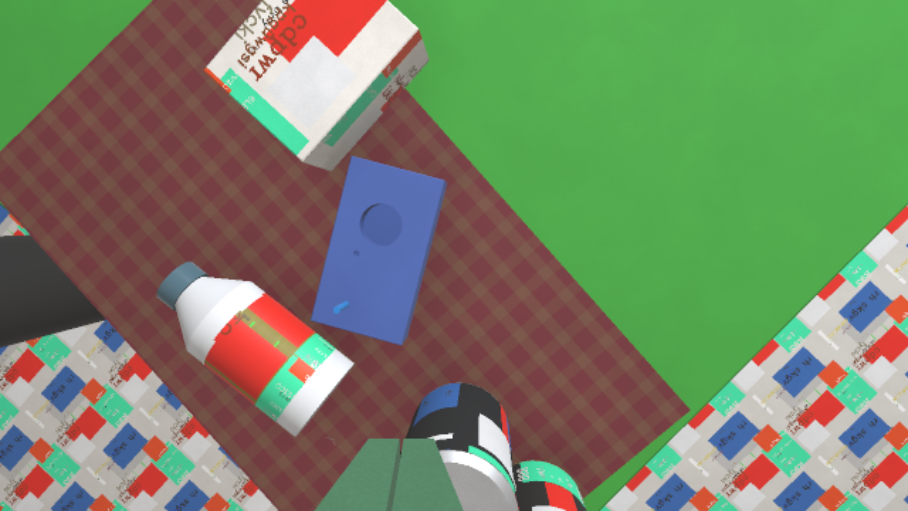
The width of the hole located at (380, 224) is 2.7 cm.
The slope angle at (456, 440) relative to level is 90°.
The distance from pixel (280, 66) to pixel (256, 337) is 15.8 cm.
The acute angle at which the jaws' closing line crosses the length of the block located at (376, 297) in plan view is 75°.
